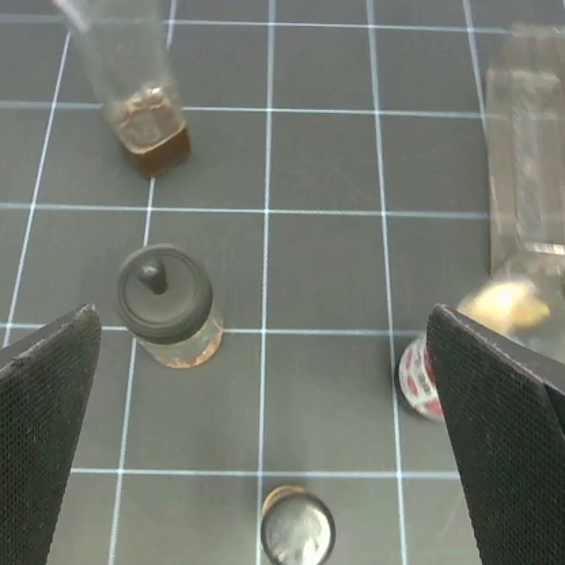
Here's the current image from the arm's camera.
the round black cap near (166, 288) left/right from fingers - 2.4 in left
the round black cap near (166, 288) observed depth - 12.9 in
